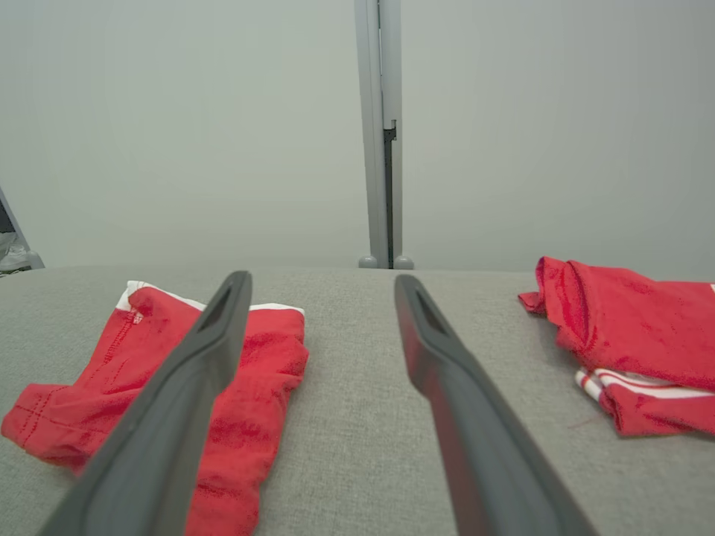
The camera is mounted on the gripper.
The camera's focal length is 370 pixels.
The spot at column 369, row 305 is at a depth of 36.5cm.
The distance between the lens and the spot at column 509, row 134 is 60.0cm.
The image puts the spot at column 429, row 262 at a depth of 73.1cm.
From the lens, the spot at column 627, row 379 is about 24.9cm away.
